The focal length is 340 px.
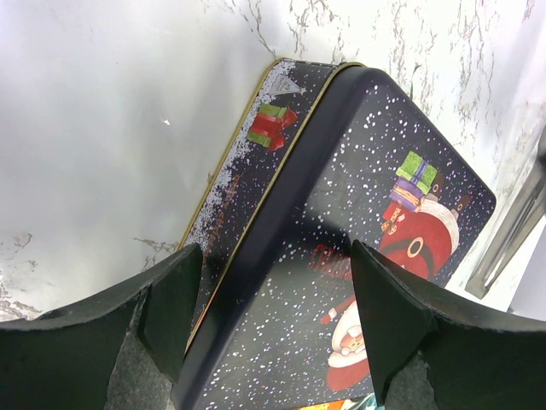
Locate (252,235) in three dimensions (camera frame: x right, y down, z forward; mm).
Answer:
(-10, 11, 132)

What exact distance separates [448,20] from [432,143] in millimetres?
135

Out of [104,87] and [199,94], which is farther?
[199,94]

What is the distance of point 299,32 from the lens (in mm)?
167

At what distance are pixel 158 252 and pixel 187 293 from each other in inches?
1.98

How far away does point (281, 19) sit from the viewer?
15.8cm

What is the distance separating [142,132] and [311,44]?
0.319 ft

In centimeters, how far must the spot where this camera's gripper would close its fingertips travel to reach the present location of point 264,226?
2.3

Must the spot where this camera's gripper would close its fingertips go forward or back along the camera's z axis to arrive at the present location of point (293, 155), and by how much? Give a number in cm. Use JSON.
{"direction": "back", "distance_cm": 1.9}

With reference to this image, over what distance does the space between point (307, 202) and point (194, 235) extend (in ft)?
0.23

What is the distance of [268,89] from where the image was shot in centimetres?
15.6

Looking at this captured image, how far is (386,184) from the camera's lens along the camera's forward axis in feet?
0.48

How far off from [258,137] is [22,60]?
0.09 meters

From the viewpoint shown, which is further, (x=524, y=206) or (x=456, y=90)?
(x=524, y=206)

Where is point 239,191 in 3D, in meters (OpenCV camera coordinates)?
(-0.017, -0.006, 0.148)

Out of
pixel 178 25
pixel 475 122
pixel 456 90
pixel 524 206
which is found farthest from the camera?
pixel 524 206

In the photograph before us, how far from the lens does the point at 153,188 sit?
6.05 inches

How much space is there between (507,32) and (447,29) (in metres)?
0.09

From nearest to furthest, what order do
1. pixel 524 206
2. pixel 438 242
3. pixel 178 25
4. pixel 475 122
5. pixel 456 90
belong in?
pixel 178 25, pixel 438 242, pixel 456 90, pixel 475 122, pixel 524 206

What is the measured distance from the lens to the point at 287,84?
0.479 feet

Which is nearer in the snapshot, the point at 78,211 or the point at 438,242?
the point at 78,211

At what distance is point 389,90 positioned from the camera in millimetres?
126

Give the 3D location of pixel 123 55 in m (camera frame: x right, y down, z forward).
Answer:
(-0.059, -0.057, 0.126)

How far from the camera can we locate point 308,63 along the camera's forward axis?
146 millimetres

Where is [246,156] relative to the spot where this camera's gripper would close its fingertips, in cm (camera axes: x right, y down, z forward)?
(-1.3, -4.1, 0.3)

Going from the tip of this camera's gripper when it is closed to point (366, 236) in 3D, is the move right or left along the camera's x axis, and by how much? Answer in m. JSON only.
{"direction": "right", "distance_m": 0.042}

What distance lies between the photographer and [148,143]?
0.473ft
